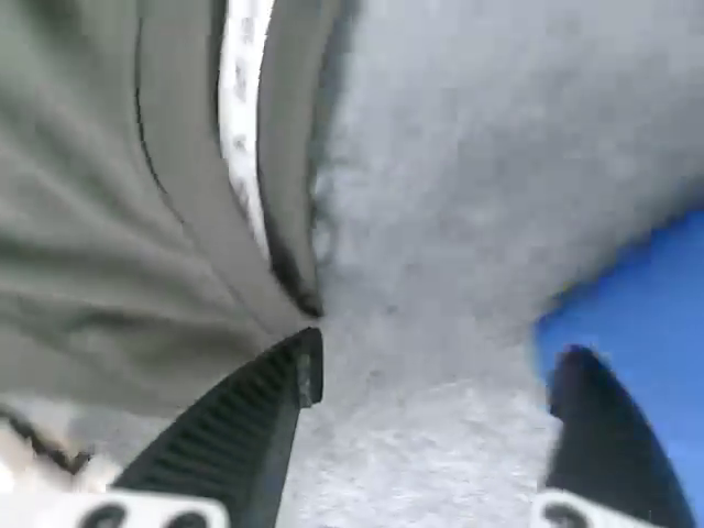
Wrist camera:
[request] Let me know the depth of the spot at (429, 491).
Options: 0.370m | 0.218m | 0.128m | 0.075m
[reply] 0.218m
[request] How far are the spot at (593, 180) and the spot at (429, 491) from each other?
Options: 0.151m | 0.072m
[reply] 0.151m
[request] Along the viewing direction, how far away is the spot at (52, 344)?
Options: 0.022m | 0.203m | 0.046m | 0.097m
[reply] 0.203m
